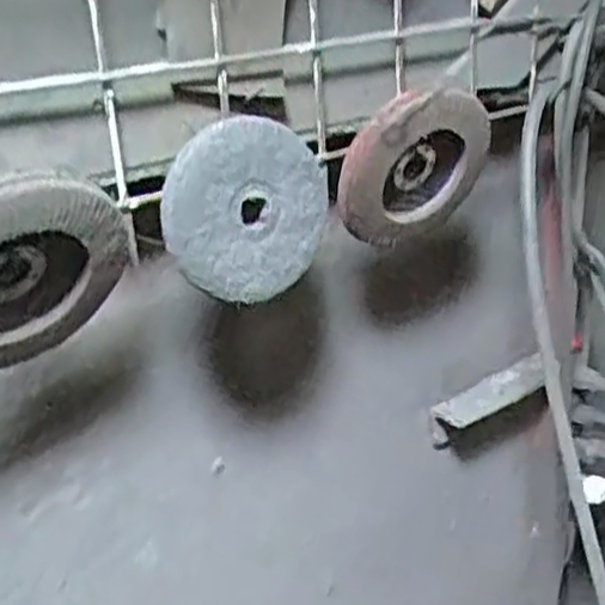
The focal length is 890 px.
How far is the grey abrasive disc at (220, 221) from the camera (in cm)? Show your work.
Edge pixels: (244, 115), (244, 305)
Physical size ≈ 9.2 cm
Size in the image = 305 - 115 = 190 px
Distance = focal length · physical size / size in the image = 890 · 9.2 / 190 = 43.1 cm
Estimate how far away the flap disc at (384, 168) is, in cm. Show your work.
Edge pixels: (414, 89), (414, 237)
Physical size ≈ 8.3 cm
Size in the image = 237 - 89 = 148 px
Distance = focal length · physical size / size in the image = 890 · 8.3 / 148 = 49.9 cm
